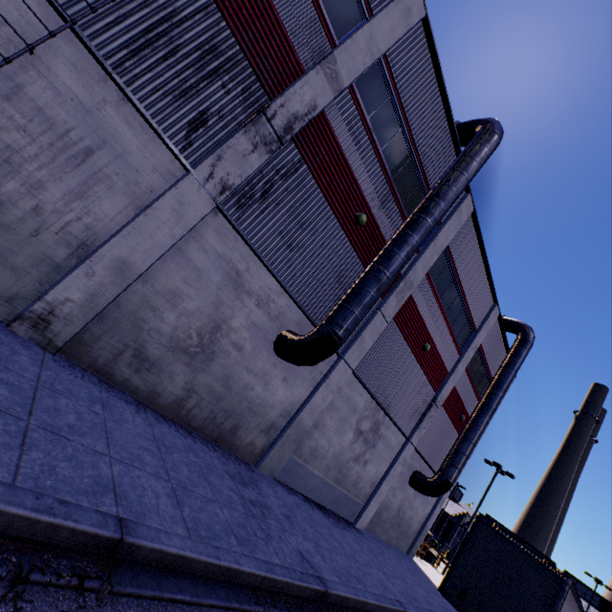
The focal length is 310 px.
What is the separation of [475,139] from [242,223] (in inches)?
381

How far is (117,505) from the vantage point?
3969mm

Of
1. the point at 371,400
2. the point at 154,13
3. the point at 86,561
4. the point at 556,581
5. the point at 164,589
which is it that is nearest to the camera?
the point at 86,561

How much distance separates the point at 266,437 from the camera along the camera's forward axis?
10641 millimetres

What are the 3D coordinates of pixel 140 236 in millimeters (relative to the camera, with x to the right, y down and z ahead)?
(-3732, -1559, 6883)

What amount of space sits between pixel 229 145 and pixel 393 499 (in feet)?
61.8

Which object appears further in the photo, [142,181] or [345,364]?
[345,364]

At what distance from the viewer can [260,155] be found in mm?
8086

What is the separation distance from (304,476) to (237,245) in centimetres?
951

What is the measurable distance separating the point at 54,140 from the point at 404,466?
1941cm

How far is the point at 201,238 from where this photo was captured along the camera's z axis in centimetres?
788

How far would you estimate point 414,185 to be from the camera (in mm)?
12461

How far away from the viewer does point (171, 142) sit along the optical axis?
702 cm

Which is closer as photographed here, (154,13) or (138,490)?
(138,490)

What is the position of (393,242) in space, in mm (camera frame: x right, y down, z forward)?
(2866, -2083, 10023)

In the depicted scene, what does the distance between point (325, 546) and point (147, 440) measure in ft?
20.4

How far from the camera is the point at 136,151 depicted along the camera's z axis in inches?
263

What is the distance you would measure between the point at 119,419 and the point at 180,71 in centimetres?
757

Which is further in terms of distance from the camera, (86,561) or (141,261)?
(141,261)

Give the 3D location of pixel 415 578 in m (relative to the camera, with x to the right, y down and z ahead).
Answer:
(5.33, 13.24, 14.89)

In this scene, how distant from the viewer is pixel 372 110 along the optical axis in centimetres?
1035

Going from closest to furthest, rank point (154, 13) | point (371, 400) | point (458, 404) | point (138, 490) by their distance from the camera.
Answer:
point (138, 490), point (154, 13), point (371, 400), point (458, 404)

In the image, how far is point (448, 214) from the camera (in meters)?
14.1
